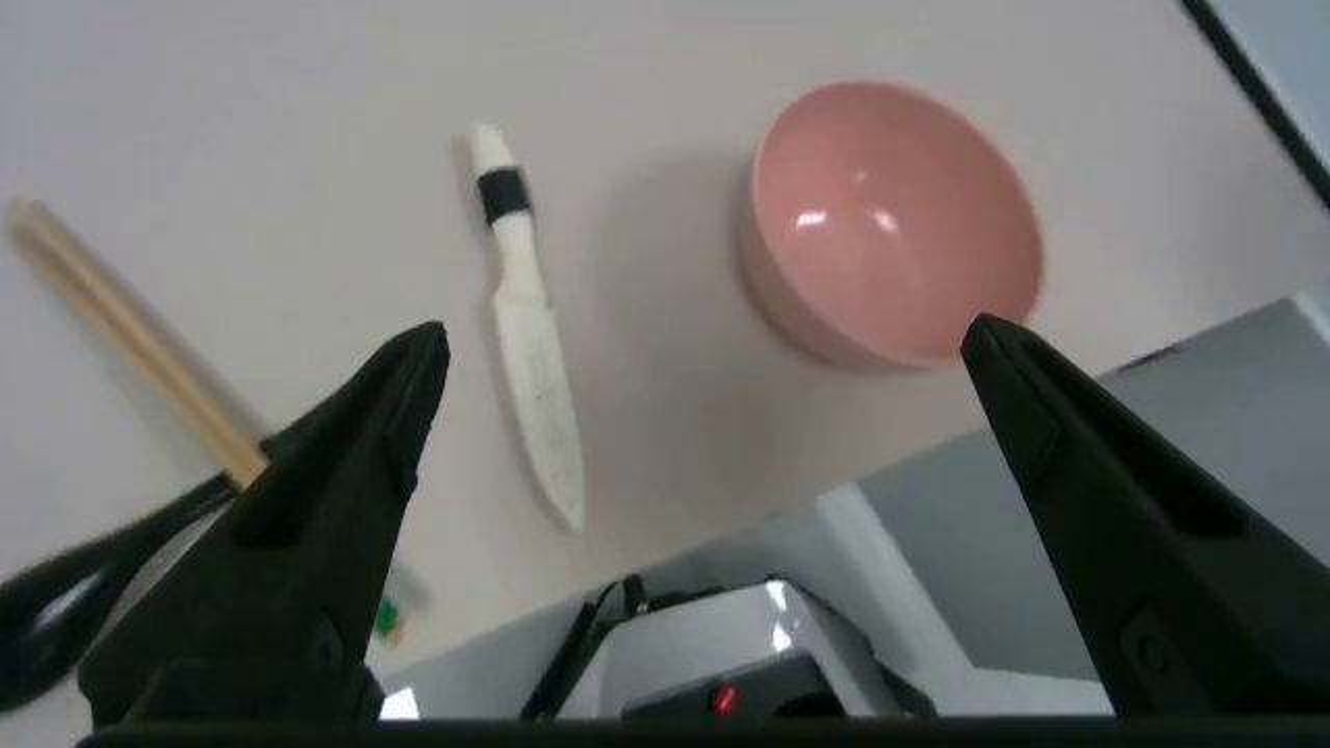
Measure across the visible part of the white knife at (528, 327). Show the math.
Physical span ≈ 2.7 cm
Endpoints: (499, 334), (554, 322)
Span in the image = √((554 − 499)² + (334 − 322)²) = 56 px
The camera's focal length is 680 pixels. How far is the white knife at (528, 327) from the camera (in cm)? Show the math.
Distance = focal length × physical span / span in the image = 680 × 2.7 / 56 = 32.8 cm
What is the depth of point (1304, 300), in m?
0.492
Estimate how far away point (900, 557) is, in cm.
112.5
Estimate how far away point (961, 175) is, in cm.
34.1
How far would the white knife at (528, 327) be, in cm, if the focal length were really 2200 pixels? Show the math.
Distance = focal length × physical span / span in the image = 2200 × 2.7 / 56 = 106.1 cm
